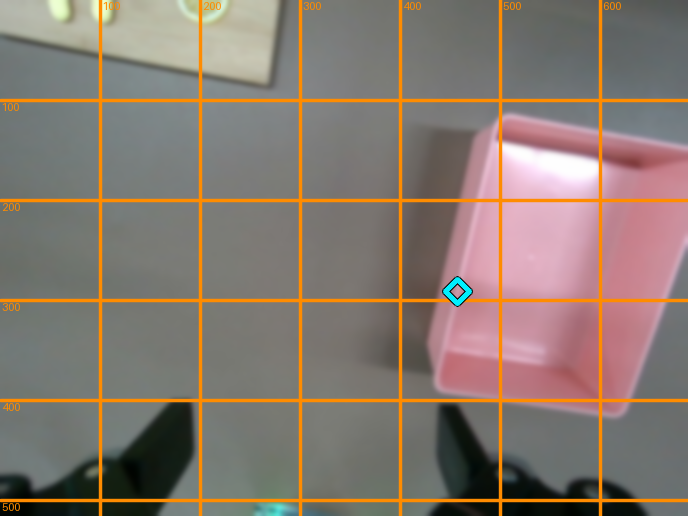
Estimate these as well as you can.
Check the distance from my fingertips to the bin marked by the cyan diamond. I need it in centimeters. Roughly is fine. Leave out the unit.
33
